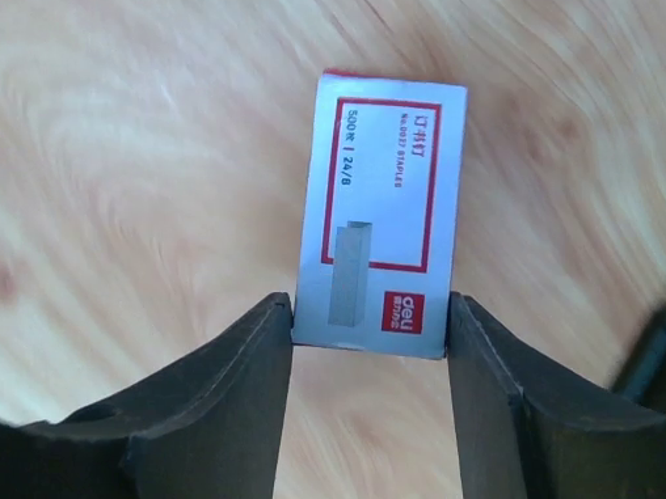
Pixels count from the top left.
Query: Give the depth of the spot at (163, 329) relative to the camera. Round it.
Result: 7 in
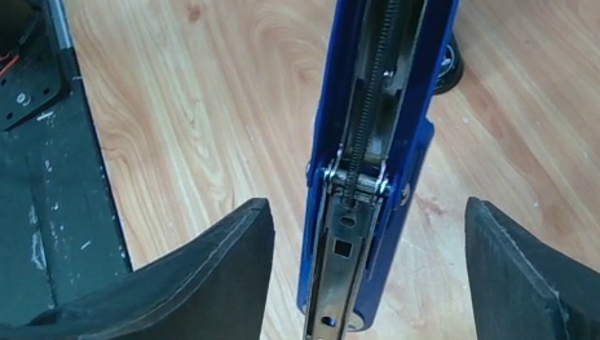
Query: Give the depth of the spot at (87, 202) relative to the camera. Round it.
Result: 18 in
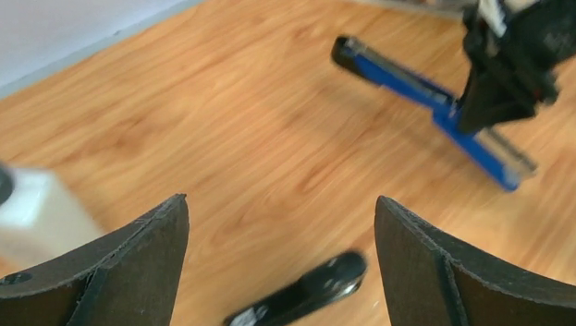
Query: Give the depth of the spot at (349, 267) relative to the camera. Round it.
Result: 15 in
